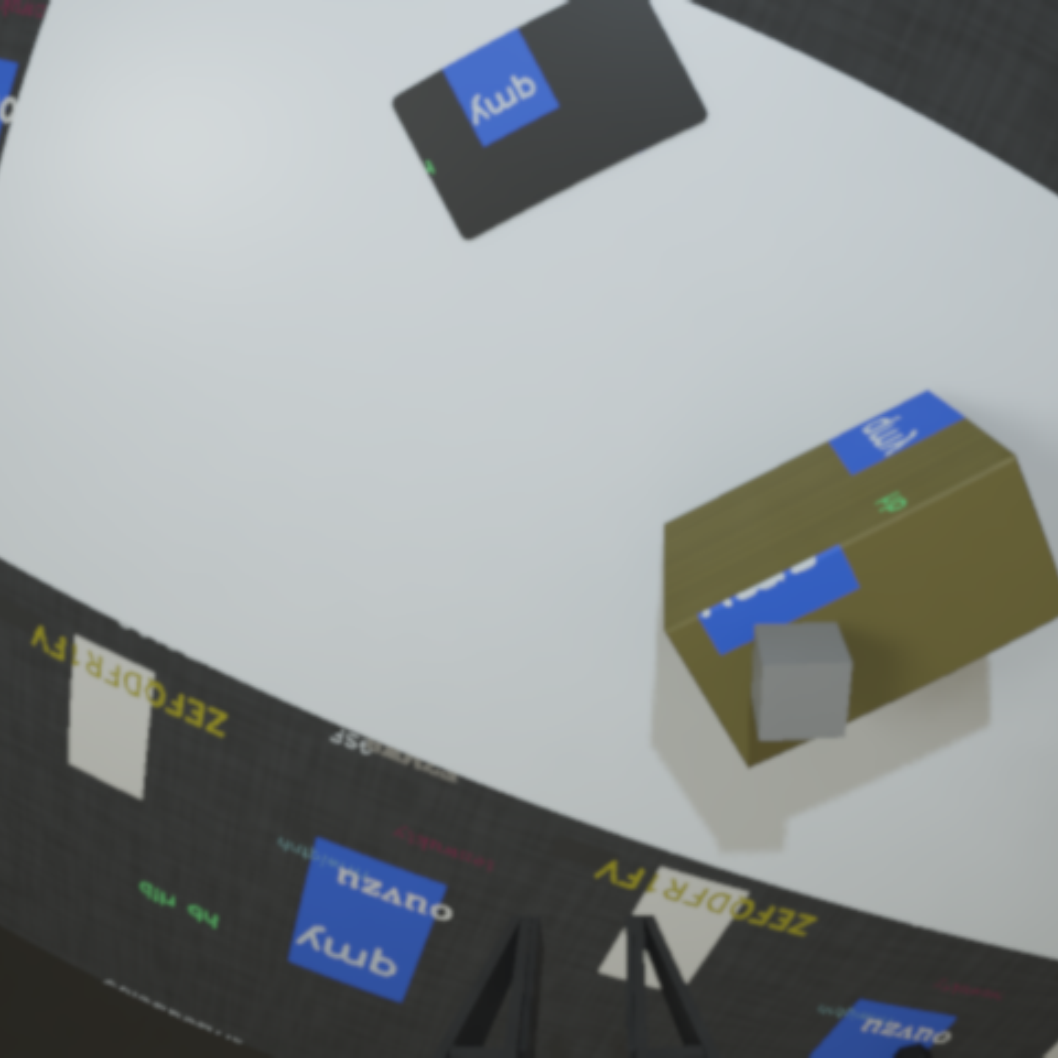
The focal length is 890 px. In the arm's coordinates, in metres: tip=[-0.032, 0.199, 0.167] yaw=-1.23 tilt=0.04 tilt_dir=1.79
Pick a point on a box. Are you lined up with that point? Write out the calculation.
Box: at (865, 560)
Where the gripper would land: (623, 541)
Gap right in the picture ≈ 0.063 m
Gap up in the picture ≈ 0.025 m (measured parallel to the ground, though from here the point appears below the landing spot)
Picture right, in the arm's axes = (cos(yaw), sin(yaw)) = (cos(-1.23), sin(-1.23)) = (0.334, -0.942)
Picture up, in the arm's axes = (-sin(yaw), cos(yaw)) = (0.942, 0.334)
Move = gap right × picture right + gap up × picture up = 0.063 × (0.334, -0.942) + 0.025 × (0.942, 0.334) = (0.045, -0.051) m
New position = tip + move = (-0.032, 0.199) + (0.045, -0.051) = (0.013, 0.148) m
Length of the move = √(0.045² + (-0.051)²) = 0.068 m
Lined up (within 0.02 m)? 0.068 ≥ 0.02, so no
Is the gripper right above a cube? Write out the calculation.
Cube: at (801, 682)
Where the gripper would land: (623, 541)
Gap right in the picture ≈ 0.046 m
Gap up in the picture ≈ 0.003 m
Picture right, in the arm's axes = (cos(yaw), sin(yaw)) = (cos(-1.23), sin(-1.23)) = (0.334, -0.942)
Picture up, in the arm's axes = (-sin(yaw), cos(yaw)) = (0.942, 0.334)
Move = gap right × picture right + gap up × picture up = 0.046 × (0.334, -0.942) + 0.003 × (0.942, 0.334) = (0.018, -0.042) m
New position = tip + move = (-0.032, 0.199) + (0.018, -0.042) = (-0.014, 0.157) m
Length of the move = √(0.018² + (-0.042)²) = 0.046 m
Lined up (within 0.02 m)? 0.046 ≥ 0.02, so no
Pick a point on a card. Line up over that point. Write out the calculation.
Card: at (547, 109)
Where the gripper would land: (623, 541)
Gap right in the picture ≈ -0.020 m
Gap up in the picture ≈ 0.142 m
Picture right, in the arm's axes = (cos(yaw), sin(yaw)) = (cos(-1.23), sin(-1.23)) = (0.334, -0.942)
Picture up, in the arm's axes = (-sin(yaw), cos(yaw)) = (0.942, 0.334)
Move = gap right × picture right + gap up × picture up = -0.020 × (0.334, -0.942) + 0.142 × (0.942, 0.334) = (0.127, 0.066) m
New position = tip + move = (-0.032, 0.199) + (0.127, 0.066) = (0.095, 0.265) m
Length of the move = √(0.127² + 0.066²) = 0.143 m
Already lined up (within 0.02 m)? 0.143 ≥ 0.02, so no
